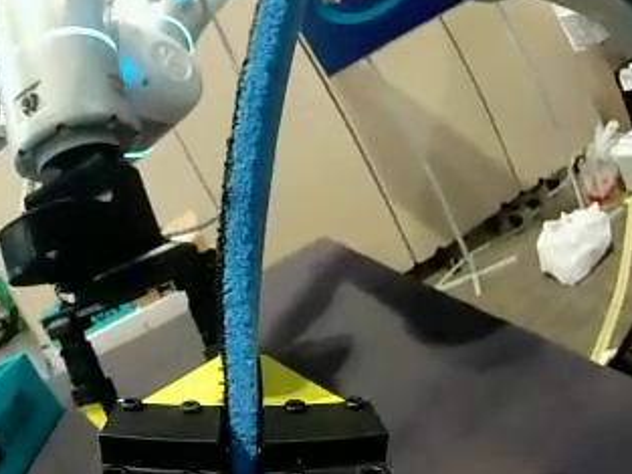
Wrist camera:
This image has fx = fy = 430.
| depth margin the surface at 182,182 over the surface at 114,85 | 1.926 m. |
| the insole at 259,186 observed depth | 0.076 m. |
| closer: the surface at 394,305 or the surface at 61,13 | The surface at 61,13. |
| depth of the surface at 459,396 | 0.326 m. |
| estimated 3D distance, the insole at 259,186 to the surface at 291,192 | 2.099 m. |
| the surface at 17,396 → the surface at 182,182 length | 1.744 m. |
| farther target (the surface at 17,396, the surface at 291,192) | The surface at 291,192. |
